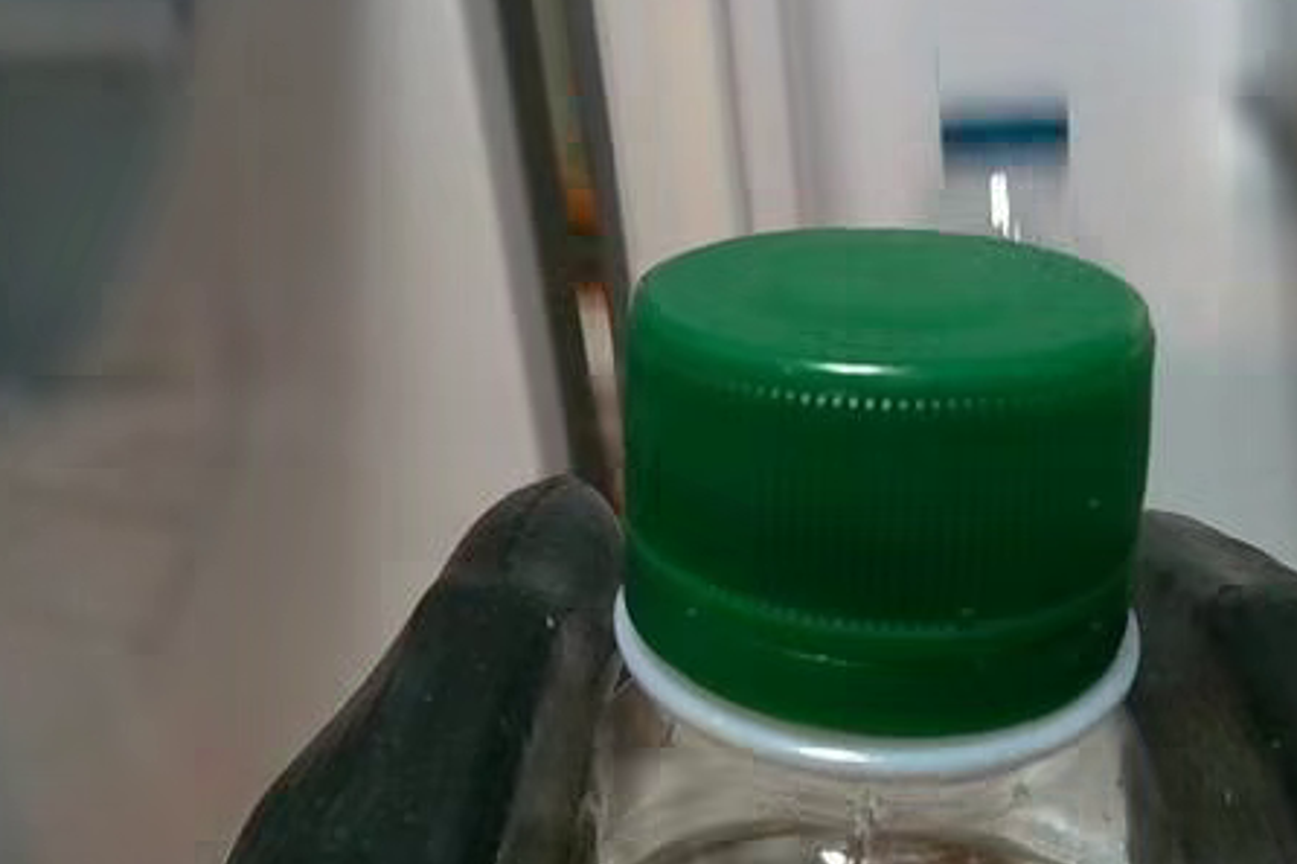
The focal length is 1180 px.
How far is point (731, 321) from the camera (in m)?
0.06
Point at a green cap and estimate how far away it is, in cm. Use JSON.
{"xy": [885, 429], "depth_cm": 5.8}
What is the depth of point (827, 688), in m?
0.06
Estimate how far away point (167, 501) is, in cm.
40.5
